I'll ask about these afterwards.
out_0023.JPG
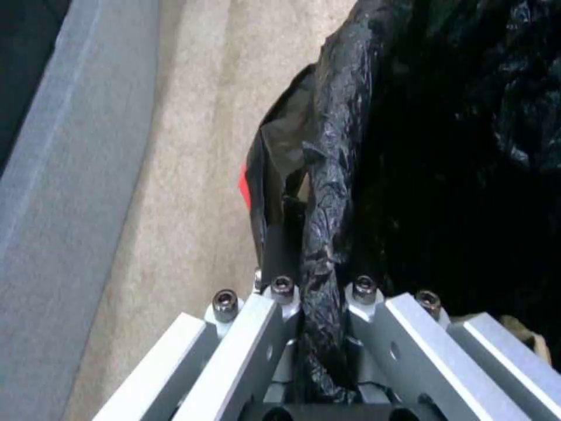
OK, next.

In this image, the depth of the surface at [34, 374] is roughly thirty-five centimetres.
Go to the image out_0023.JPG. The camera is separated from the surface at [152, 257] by forty-eight centimetres.
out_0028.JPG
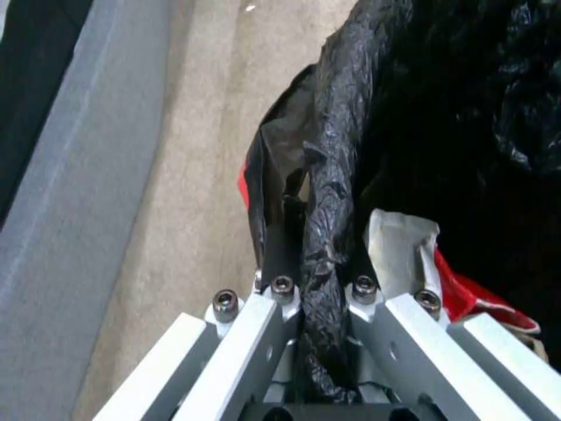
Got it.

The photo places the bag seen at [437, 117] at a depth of nineteen centimetres.
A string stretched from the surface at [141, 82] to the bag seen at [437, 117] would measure fifty centimetres.
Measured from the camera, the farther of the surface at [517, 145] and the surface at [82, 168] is the surface at [82, 168].
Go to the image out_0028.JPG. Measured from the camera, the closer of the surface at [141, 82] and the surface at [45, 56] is the surface at [45, 56].
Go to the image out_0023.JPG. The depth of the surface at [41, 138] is thirty-four centimetres.
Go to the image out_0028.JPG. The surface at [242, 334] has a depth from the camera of eight centimetres.
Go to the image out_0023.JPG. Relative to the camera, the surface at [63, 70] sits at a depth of thirty-eight centimetres.
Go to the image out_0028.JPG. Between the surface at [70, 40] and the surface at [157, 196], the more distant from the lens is the surface at [157, 196].
